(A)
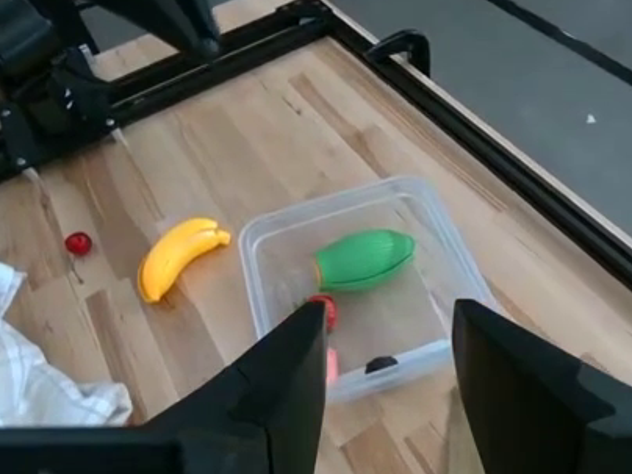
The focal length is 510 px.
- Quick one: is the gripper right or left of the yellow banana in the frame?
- Right
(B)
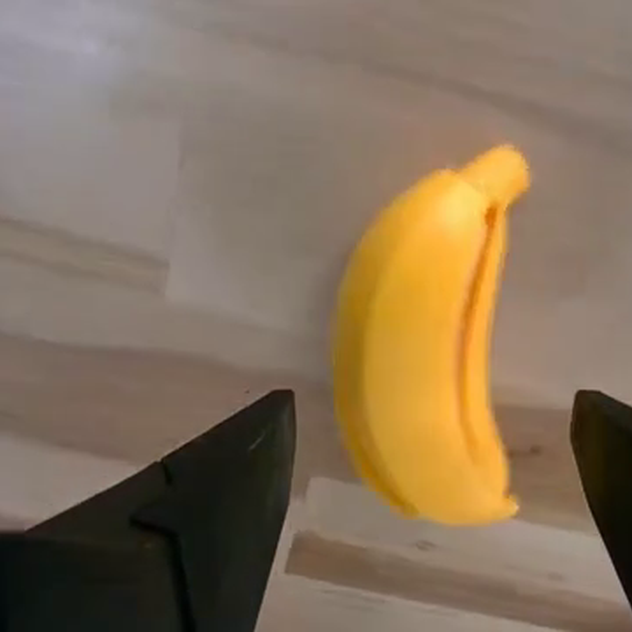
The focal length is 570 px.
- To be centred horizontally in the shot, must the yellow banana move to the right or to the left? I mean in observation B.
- Left
